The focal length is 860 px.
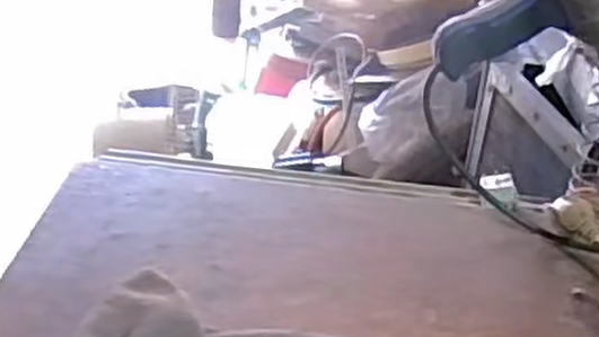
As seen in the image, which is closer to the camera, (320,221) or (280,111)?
(320,221)

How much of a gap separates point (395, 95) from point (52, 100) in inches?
47.87

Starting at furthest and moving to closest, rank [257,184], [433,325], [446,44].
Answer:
[257,184]
[446,44]
[433,325]

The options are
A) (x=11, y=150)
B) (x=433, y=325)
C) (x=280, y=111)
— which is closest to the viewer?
(x=433, y=325)

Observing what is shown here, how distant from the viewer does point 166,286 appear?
0.53m

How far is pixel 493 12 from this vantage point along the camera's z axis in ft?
2.09

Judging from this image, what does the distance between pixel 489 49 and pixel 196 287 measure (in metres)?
0.28

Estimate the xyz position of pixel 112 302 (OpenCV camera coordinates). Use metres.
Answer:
(-0.104, 0.075, 0.507)

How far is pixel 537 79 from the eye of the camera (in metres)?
1.16

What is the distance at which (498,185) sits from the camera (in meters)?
0.75

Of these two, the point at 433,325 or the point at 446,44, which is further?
the point at 446,44

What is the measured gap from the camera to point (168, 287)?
526 millimetres

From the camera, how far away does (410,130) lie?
1990 mm

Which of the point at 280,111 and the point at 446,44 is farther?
the point at 280,111

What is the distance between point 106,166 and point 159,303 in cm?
24.7

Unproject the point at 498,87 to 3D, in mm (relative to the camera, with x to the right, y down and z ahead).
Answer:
(292, -119, 1237)

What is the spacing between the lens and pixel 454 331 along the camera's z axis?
0.58m

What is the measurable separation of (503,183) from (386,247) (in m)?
0.15

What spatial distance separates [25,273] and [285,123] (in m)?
1.73

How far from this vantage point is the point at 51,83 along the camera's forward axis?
2785 millimetres

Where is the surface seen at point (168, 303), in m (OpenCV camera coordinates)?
(-0.072, 0.075, 0.504)

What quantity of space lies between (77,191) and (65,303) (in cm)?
13.6

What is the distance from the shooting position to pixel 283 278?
0.62 meters
